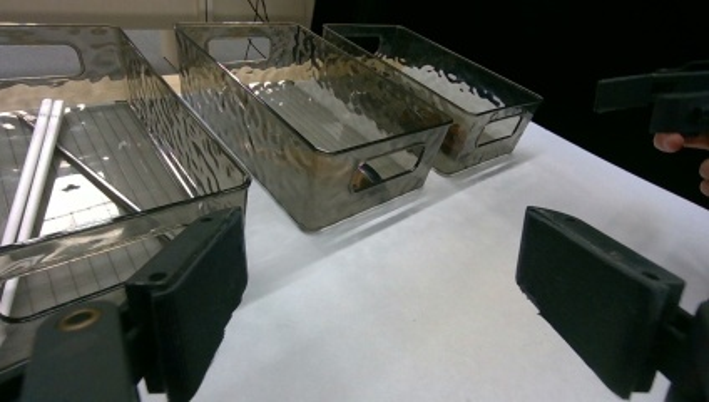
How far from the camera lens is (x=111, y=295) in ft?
0.61

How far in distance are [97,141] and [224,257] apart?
1.016 ft

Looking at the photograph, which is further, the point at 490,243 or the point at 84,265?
the point at 490,243

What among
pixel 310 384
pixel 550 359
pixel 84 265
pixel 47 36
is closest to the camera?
pixel 310 384

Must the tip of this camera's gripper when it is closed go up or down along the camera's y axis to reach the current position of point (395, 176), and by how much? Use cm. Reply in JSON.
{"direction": "up", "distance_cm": 2.9}

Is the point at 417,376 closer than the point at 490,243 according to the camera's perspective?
Yes

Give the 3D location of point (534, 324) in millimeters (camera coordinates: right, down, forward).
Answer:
(133, 90, 267)

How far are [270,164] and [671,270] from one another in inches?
15.64

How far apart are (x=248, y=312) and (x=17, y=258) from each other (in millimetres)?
117

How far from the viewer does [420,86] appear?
1.270 feet

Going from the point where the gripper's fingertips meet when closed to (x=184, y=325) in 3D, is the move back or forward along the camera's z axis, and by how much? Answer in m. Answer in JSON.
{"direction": "back", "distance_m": 0.045}

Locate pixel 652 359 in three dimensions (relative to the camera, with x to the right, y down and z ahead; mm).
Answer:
(52, 28, 63)

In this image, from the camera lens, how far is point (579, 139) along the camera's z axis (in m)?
0.74

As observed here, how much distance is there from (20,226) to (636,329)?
1.014 ft

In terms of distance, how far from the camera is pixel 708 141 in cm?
28.9

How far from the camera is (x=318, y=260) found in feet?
0.89

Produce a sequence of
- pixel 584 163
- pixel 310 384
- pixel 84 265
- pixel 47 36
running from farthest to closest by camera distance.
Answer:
pixel 584 163 > pixel 47 36 > pixel 84 265 > pixel 310 384

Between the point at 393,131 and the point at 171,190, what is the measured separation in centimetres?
22.1

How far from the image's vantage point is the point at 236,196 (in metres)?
0.20

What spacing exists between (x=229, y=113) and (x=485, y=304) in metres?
0.27

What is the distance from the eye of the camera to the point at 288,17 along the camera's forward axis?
0.99 m

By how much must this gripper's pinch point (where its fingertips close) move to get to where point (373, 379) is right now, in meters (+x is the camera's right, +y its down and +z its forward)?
(0.002, 0.096, 0.097)

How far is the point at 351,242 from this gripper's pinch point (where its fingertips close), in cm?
18.1

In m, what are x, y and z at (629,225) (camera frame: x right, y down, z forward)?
(0.309, 0.027, 0.405)

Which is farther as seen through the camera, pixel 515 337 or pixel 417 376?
pixel 515 337

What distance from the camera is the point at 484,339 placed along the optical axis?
24.7 centimetres

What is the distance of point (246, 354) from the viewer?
20.6 centimetres
